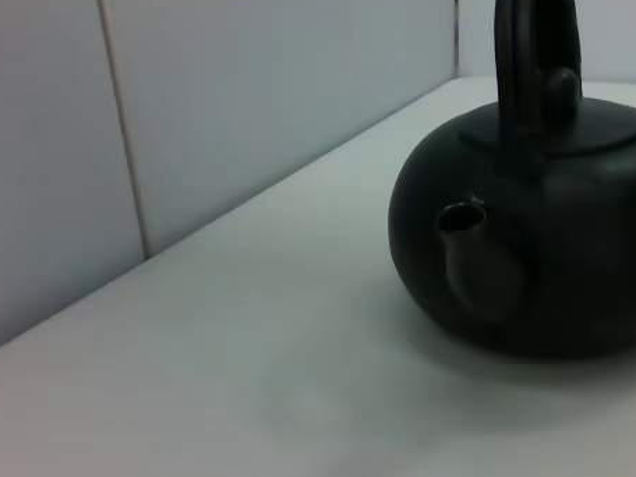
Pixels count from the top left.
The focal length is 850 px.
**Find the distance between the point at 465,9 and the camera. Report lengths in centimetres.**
73.2 centimetres.

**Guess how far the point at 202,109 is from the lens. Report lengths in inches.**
Estimated at 19.4 inches.

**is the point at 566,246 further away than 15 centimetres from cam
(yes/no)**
Yes.

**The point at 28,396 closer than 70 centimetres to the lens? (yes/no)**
Yes.

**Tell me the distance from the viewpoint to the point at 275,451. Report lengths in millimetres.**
Around 311 millimetres.

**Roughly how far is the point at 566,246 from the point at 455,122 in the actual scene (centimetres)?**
Best guess: 8.6 centimetres.

